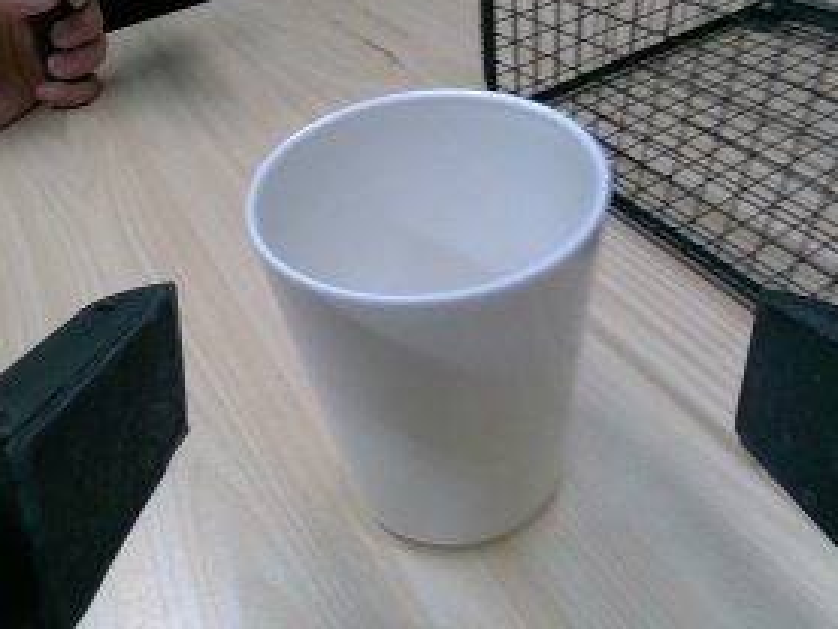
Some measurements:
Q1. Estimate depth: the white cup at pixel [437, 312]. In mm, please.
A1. 111

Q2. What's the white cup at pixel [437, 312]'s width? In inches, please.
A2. 2.5

